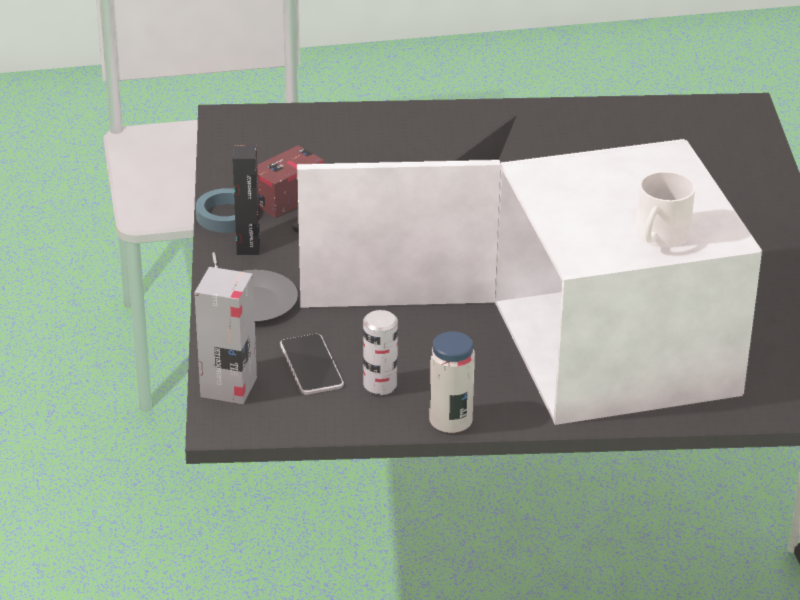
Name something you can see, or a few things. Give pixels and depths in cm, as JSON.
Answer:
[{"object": "jar", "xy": [452, 382], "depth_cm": 329.9}, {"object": "phone", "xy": [311, 364], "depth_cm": 348.9}]

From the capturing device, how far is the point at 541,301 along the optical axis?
363.5 cm

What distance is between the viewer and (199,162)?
3993 millimetres

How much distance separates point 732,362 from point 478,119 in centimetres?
92.5

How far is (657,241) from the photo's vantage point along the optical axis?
3289 mm

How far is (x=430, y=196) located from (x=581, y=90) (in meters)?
2.30

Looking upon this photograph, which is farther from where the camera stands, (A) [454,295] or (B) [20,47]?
(B) [20,47]

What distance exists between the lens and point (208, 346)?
3.37 m

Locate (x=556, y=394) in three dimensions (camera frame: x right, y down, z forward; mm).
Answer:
(240, 145, 3350)

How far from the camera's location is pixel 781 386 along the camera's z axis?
3466 millimetres

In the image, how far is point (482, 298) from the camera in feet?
11.92

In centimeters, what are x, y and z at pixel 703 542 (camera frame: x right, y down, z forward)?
(59.9, 47.9, 430.7)

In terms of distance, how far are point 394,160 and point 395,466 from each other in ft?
2.57

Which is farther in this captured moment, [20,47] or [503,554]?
[20,47]

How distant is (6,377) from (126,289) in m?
0.35

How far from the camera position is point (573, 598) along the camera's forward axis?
4.17 m

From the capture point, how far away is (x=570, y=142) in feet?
13.32
